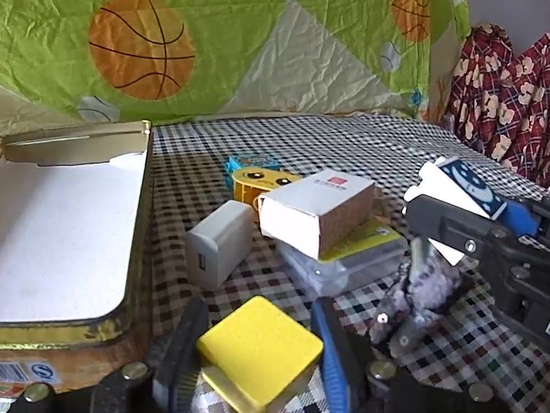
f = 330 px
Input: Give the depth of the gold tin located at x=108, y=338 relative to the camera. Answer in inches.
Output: 4.1 inches
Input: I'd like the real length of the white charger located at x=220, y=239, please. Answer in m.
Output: 0.058 metres
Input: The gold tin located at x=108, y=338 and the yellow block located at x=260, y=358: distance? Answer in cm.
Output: 5.4 centimetres
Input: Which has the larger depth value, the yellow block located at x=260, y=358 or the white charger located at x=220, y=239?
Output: the white charger
